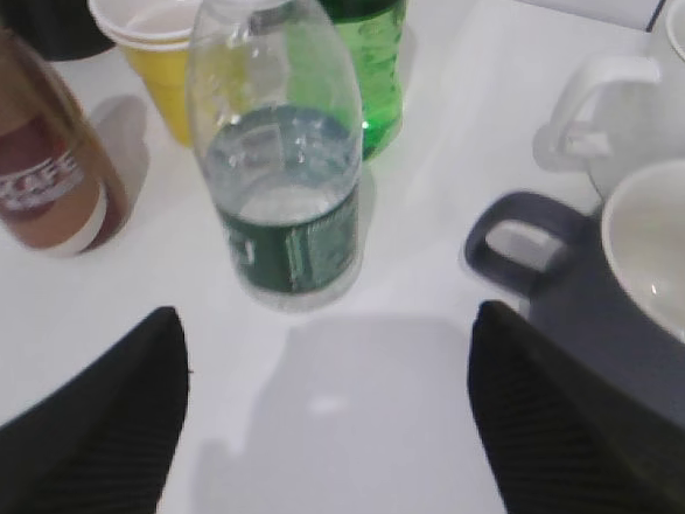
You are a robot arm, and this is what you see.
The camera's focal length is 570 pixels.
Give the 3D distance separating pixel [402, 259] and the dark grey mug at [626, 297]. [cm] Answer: 10.7 cm
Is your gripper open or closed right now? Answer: Open
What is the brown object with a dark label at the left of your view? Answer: A bottle
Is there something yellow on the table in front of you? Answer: Yes
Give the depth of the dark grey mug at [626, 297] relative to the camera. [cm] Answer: 17.6 cm
